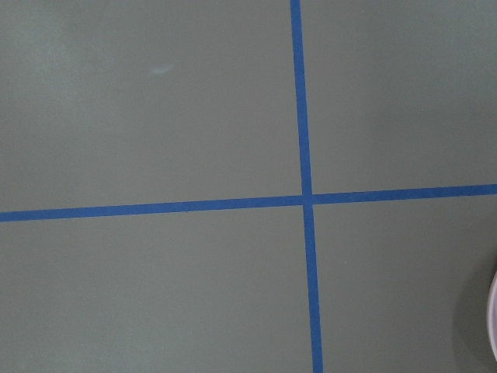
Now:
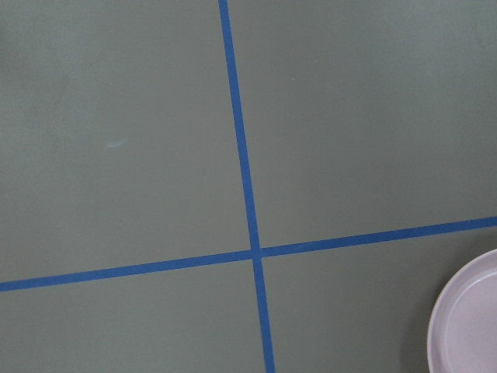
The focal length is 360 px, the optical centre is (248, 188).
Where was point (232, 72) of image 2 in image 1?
out of view
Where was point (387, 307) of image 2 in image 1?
[443, 266]
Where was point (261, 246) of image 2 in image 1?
[313, 192]
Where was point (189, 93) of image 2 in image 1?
[245, 18]
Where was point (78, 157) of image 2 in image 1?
[119, 81]
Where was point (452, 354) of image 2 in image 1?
out of view
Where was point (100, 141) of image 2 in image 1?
[144, 66]
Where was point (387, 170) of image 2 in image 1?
[459, 120]
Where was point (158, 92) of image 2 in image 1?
[211, 15]
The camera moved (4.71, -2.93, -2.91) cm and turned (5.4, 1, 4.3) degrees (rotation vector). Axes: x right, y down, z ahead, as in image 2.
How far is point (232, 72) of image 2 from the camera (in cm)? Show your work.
In image 1: out of view, so can't triangulate
Estimated depth ≈ 41.3 cm
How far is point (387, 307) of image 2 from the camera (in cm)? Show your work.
In image 1: (443, 266)
Lens distortion: small
Without the rotation = (443, 266) rotated by (-5.4, -1, -4.3) degrees = (446, 286)
Parallax in x = 446 - 387 = 59 px
Pixels from centre = 446 - 248 = 198 px
Depth = (focal length · move right - pixels from centre · move ahead) / parallax = (360 · 4.71 - 198 · (-2.91)) / 59 = (1695.6 - (-576.18)) / 59 = 2271.78 / 59 = 38.5 cm
